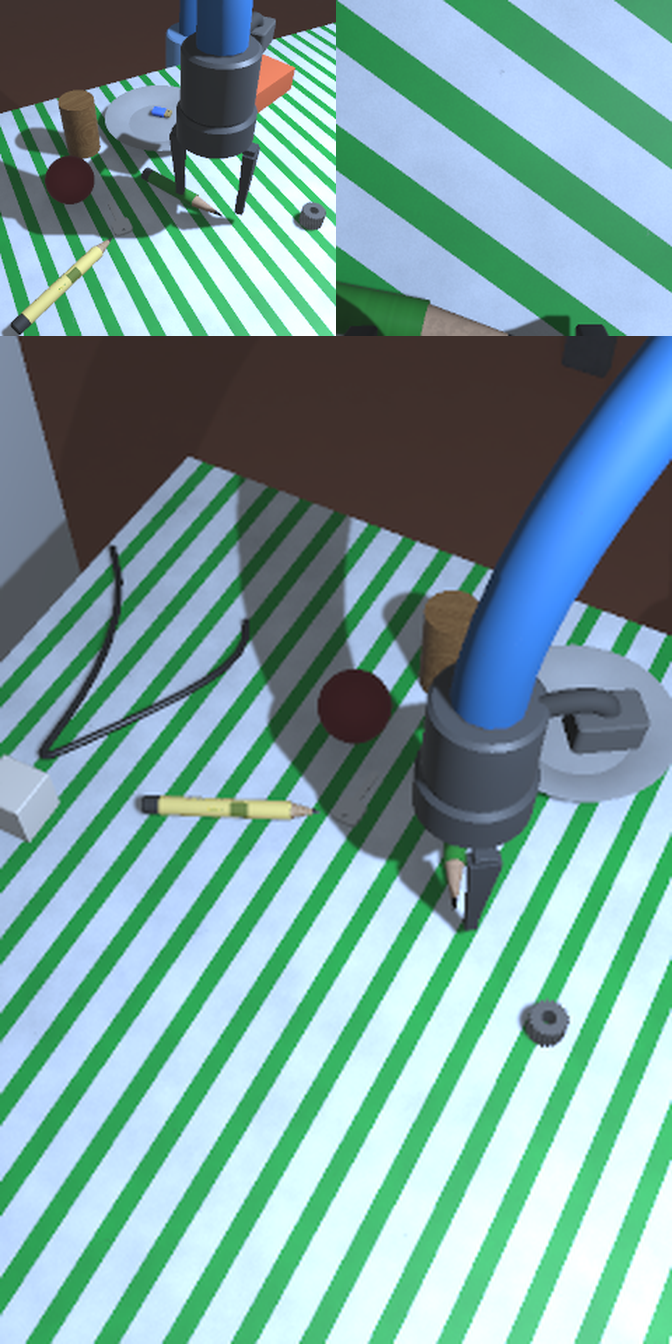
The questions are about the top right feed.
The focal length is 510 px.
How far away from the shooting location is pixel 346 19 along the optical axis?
6.86 inches

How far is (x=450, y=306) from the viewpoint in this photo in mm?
183

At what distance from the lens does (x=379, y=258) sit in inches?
7.13

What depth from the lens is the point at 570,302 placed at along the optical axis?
0.601 feet

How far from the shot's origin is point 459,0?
174 millimetres

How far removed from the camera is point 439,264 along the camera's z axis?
0.182 meters

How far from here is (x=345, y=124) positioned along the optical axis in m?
0.177
